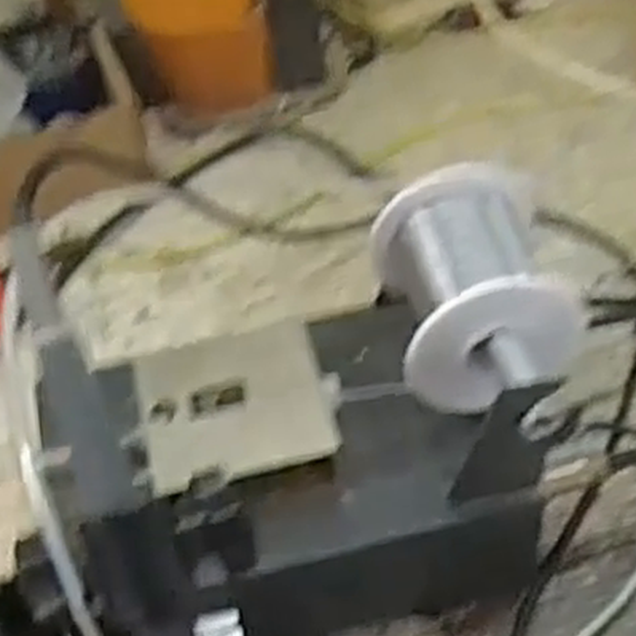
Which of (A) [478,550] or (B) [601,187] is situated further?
(B) [601,187]

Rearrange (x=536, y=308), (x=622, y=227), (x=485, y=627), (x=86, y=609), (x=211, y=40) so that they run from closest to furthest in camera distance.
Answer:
1. (x=86, y=609)
2. (x=536, y=308)
3. (x=485, y=627)
4. (x=622, y=227)
5. (x=211, y=40)

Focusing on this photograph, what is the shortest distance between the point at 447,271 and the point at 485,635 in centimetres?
14.9

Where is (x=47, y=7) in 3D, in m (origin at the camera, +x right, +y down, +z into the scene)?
(-0.150, -0.171, 0.617)

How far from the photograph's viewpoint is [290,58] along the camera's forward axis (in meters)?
0.632

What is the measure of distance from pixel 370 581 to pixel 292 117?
305mm

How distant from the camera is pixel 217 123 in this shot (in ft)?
2.064

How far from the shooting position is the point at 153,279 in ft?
1.849

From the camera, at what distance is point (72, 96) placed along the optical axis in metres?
0.608

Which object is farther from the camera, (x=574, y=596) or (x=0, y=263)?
(x=0, y=263)

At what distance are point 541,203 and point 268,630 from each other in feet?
0.915

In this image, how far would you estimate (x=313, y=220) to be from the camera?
57.2cm

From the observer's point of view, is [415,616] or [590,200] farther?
[590,200]

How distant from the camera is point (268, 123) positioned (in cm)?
63.3

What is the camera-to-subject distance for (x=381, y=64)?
661 mm

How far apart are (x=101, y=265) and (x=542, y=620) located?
295 millimetres

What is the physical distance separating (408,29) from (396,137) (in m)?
0.098

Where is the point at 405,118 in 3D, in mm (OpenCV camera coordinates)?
(51, -115, 632)

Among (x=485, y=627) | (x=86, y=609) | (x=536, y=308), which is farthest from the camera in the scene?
(x=485, y=627)

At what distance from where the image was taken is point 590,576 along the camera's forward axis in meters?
0.432

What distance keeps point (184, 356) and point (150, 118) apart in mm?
276

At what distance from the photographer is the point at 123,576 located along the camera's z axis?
0.943ft

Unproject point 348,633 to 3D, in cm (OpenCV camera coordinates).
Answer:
(1.2, 12.8, 42.5)
